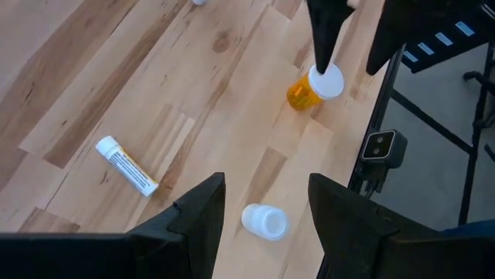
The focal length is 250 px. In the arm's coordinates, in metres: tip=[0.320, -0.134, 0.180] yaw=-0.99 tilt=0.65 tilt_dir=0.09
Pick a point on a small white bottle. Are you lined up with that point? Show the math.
Small white bottle: at (264, 221)
Where the gripper would land if lowered straight down: (201, 192)
Error right in the image ≈ 0.053 m
Error up in the image ≈ -0.029 m
Image right, in the arm's axes = (cos(yaw), sin(yaw)) = (cos(-0.99), sin(-0.99)) = (0.549, -0.836)
Image up, in the arm's axes = (-sin(yaw), cos(yaw)) = (0.836, 0.549)
Move = error right · image right + error up · image up = 0.053 · (0.549, -0.836) + (-0.029) · (0.836, 0.549) = (0.005, -0.060) m
Goal = tip + move = (0.320, -0.134) + (0.005, -0.060) = (0.325, -0.194) m
Distance to move = √(0.005² + (-0.060)²) = 0.060 m
Lined up (within 0.02 m)? 0.060 ≥ 0.02, so no
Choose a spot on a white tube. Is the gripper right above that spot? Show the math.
White tube: at (128, 166)
Where the gripper would land if lowered straight down: (201, 192)
Error right in the image ≈ -0.078 m
Error up in the image ≈ 0.025 m
Image right, in the arm's axes = (cos(yaw), sin(yaw)) = (cos(-0.99), sin(-0.99)) = (0.549, -0.836)
Image up, in the arm's axes = (-sin(yaw), cos(yaw)) = (0.836, 0.549)
Move = error right · image right + error up · image up = -0.078 · (0.549, -0.836) + 0.025 · (0.836, 0.549) = (-0.022, 0.079) m
Goal = tip + move = (0.320, -0.134) + (-0.022, 0.079) = (0.298, -0.055) m
Distance to move = √((-0.022)² + 0.079²) = 0.082 m
Lined up (within 0.02 m)? 0.082 ≥ 0.02, so no
